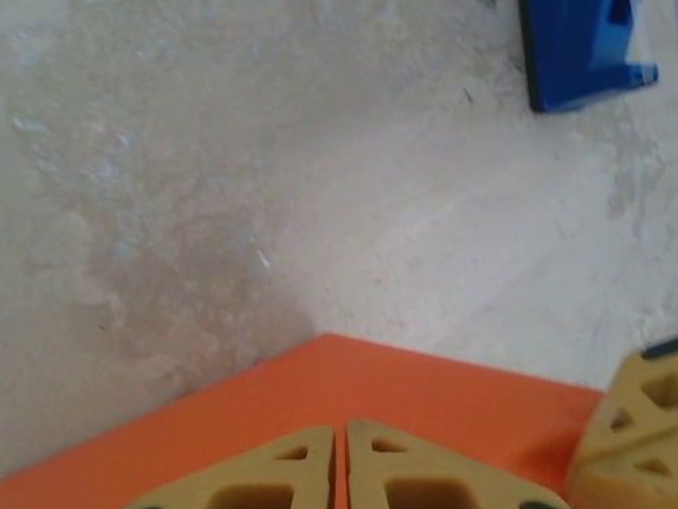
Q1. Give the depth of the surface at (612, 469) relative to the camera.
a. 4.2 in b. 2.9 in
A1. a

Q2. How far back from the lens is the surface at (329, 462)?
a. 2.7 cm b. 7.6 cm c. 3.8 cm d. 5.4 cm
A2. b

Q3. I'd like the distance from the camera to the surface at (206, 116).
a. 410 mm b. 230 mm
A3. b

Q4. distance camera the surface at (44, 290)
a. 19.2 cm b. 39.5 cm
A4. a

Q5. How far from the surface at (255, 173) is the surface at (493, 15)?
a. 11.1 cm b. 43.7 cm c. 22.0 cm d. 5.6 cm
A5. c

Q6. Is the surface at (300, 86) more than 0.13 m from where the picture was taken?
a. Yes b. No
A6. a

